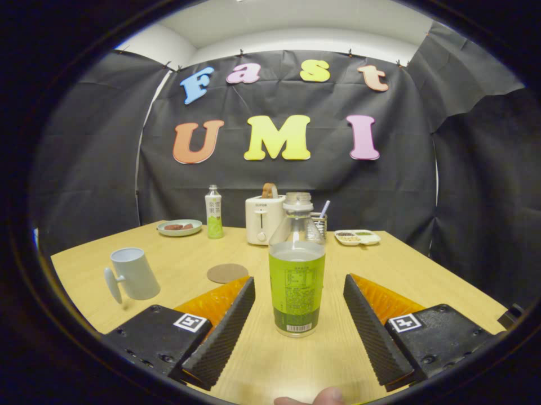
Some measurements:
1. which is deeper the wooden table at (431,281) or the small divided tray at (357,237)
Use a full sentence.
When the wooden table at (431,281) and the small divided tray at (357,237) are compared by camera distance, the farther is the small divided tray.
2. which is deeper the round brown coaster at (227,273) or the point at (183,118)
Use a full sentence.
When the round brown coaster at (227,273) and the point at (183,118) are compared by camera distance, the farther is the point at (183,118).
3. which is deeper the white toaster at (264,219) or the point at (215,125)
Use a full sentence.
When the white toaster at (264,219) and the point at (215,125) are compared by camera distance, the farther is the point at (215,125).
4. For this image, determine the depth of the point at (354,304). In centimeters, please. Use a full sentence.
From where the picture was taken, the point at (354,304) is about 9.8 cm away.
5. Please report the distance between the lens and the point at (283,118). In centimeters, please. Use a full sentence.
From where the picture was taken, the point at (283,118) is about 84.2 cm away.
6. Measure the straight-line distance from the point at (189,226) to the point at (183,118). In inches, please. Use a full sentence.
The distance separating the point at (189,226) and the point at (183,118) is roughly 30.0 in.
